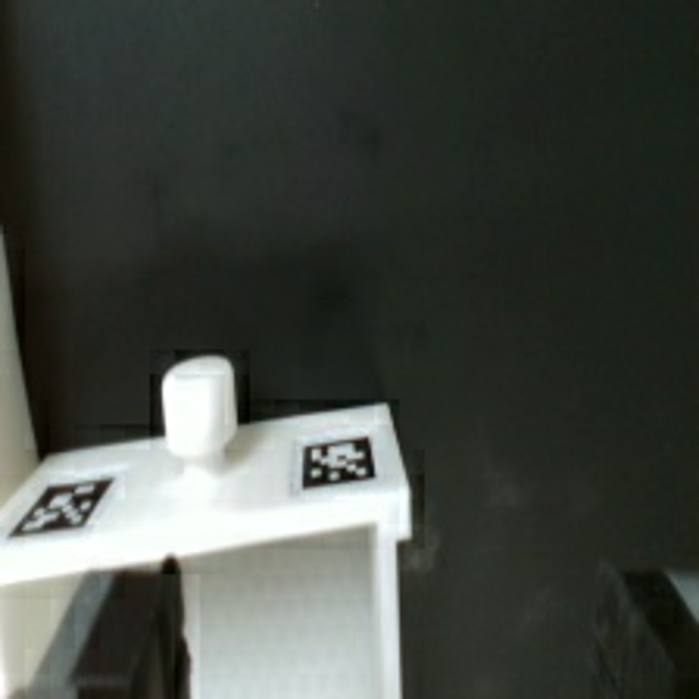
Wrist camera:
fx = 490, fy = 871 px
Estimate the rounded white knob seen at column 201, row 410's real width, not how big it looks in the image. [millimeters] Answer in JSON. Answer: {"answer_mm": 19}
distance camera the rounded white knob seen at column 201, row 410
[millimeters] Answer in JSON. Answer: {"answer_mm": 132}
